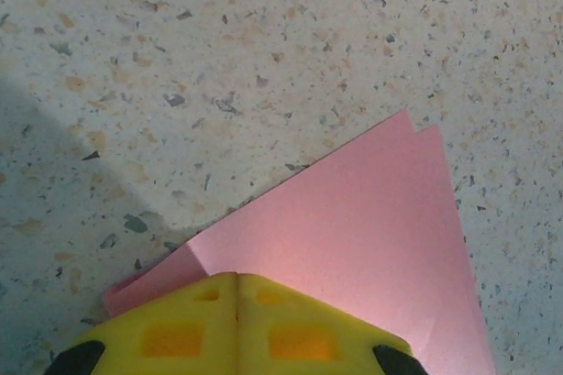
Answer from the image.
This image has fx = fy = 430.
Please give the horizontal and the vertical move that line up the jaws with the paper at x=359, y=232. Measure in centimeters. Return JSON. Count left and up as positive.
Answer: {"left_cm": -3.2, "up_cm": 0.1}
What is the projected distance from the fingertips to the paper along the approach direction in centimeters? Return JSON.
Answer: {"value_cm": 2.2}
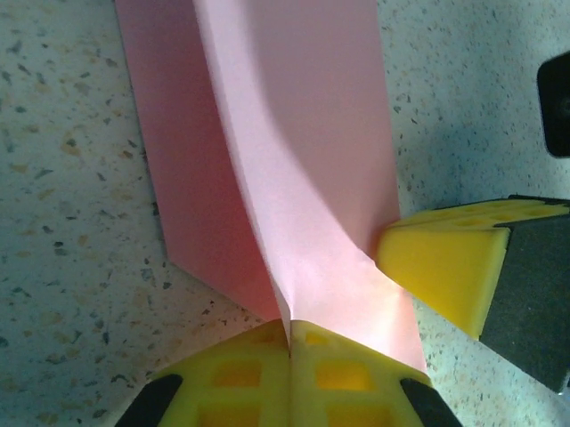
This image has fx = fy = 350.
Please give the horizontal and the vertical move that line up the jaws with the pink paper at x=297, y=71. Measure in centimeters. Return JSON. Positive means left and up.
Answer: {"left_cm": -0.2, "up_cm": 6.2}
What is the projected distance from the fingertips to the pink paper at x=297, y=71 along the approach direction in centimeters? Return JSON.
Answer: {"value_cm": 6.2}
